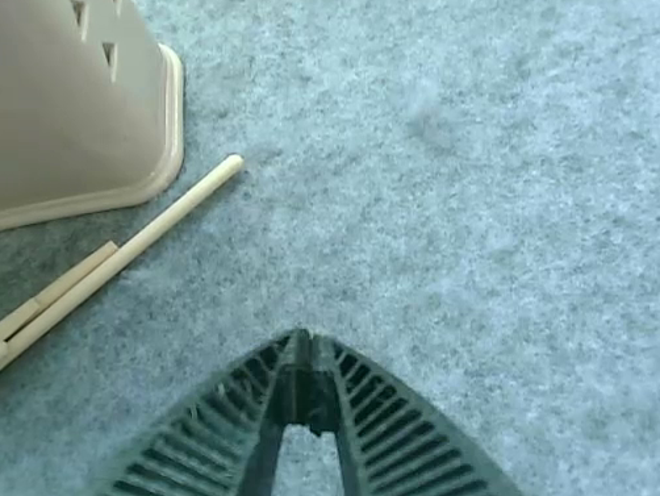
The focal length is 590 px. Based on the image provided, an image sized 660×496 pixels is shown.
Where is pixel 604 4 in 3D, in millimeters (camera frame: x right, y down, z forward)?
(99, -88, 210)

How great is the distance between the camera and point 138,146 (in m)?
0.195

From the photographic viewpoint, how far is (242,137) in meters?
0.214

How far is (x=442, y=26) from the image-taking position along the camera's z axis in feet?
0.719

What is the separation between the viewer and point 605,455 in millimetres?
151

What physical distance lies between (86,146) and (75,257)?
4.2cm

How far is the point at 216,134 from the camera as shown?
21.7 cm

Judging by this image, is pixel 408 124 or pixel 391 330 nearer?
pixel 391 330

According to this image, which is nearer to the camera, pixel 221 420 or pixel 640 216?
pixel 221 420

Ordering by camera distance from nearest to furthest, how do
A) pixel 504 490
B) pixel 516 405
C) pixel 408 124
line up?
pixel 504 490, pixel 516 405, pixel 408 124

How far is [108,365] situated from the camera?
18.6cm

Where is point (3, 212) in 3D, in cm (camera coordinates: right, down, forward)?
(-11.3, -1.2, 21.0)

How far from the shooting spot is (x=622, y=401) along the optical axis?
6.11 inches

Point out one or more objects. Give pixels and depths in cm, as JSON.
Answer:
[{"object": "basket", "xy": [33, 88], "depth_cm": 15.9}]

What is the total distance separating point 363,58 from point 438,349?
11.3cm

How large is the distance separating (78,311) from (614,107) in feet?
0.615

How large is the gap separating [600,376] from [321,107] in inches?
4.99

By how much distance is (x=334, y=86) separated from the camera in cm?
21.6
